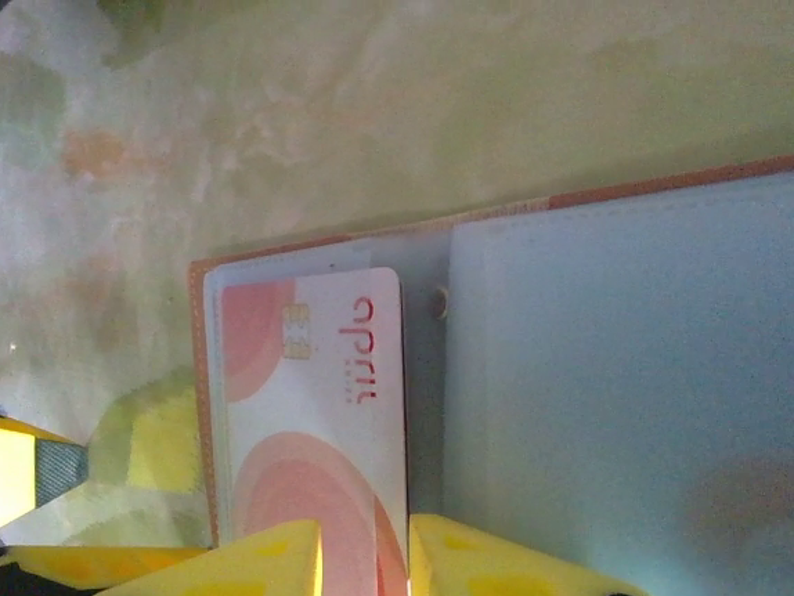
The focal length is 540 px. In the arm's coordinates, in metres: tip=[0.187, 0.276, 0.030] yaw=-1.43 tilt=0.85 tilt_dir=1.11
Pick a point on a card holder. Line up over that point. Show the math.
Card holder: pixel (601, 415)
Spot straight below the gripper: (393, 531)
Offset right in the picture: about 0.036 m
Offset up in the picture: about 0.023 m
Picture right, in the arm's axes = (cos(yaw), sin(yaw)) = (cos(-1.43), sin(-1.43)) = (0.140, -0.990)
Picture up, in the arm's axes = (-sin(yaw), cos(yaw)) = (0.990, 0.140)
Move = offset right * picture right + offset up * picture up = 0.036 * (0.140, -0.990) + 0.023 * (0.990, 0.140) = (0.028, -0.032) m
Target = tip + move = (0.187, 0.276) + (0.028, -0.032) = (0.215, 0.244) m
Length of the move = sqrt(0.028^2 + (-0.032)^2) = 0.043 m
Lined up to begin with (within 0.02 m)? 0.043 >= 0.02, so no
